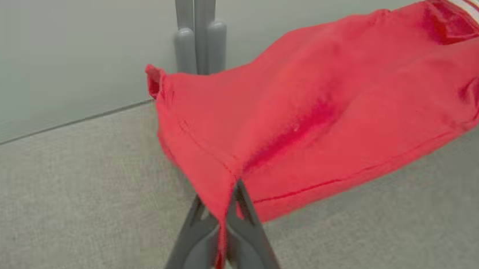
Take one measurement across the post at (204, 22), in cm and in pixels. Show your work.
True span ~ 5.2 cm
Edges: (194, 23), (223, 22)
Span in pixels = sqrt((223 - 194)**2 + (23 - 22)**2) = 29 px
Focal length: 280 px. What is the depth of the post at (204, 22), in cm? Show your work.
Distance from the camera = focal length * true span / span in pixels = 280 * 5.2 / 29 = 50.2 cm
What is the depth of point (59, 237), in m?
0.214
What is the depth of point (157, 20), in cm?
46.8
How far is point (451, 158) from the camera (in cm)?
25.9
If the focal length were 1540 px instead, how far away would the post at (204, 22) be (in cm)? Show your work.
Distance from the camera = focal length * true span / span in pixels = 1540 * 5.2 / 29 = 276.1 cm
